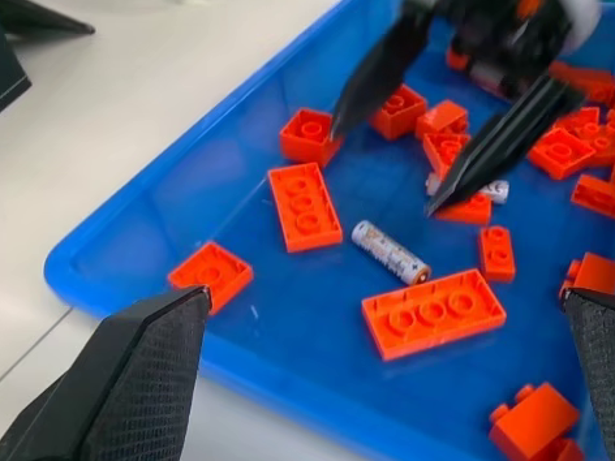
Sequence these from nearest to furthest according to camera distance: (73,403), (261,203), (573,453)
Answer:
(73,403)
(573,453)
(261,203)

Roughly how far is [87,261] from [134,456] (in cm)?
17.0

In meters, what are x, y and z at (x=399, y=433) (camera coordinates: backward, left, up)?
(-0.153, -0.028, -0.063)

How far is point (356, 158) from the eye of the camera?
0.327m

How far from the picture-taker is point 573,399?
20.1cm

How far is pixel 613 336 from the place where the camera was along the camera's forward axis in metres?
0.079

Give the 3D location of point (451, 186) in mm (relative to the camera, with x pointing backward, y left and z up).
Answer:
(-218, -62, 19)

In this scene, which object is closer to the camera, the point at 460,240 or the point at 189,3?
the point at 460,240

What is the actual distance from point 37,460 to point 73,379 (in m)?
0.012

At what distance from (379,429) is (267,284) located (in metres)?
0.121

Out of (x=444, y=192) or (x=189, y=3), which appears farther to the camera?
(x=189, y=3)

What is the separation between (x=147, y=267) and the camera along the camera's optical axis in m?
0.253

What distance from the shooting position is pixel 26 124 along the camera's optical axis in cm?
39.7

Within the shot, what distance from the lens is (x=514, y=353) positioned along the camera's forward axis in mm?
222

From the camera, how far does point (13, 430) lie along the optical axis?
0.060 meters

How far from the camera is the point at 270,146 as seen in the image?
1.040 feet

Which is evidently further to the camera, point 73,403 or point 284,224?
point 284,224

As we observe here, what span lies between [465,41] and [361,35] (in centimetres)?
15.6

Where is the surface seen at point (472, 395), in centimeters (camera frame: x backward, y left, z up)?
(-21.0, -7.0, -7.0)

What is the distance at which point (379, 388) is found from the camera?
217 mm

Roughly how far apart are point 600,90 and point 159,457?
0.376 metres

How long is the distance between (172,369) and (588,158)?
29.1 centimetres

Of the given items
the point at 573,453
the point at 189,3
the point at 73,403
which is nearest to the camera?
the point at 73,403
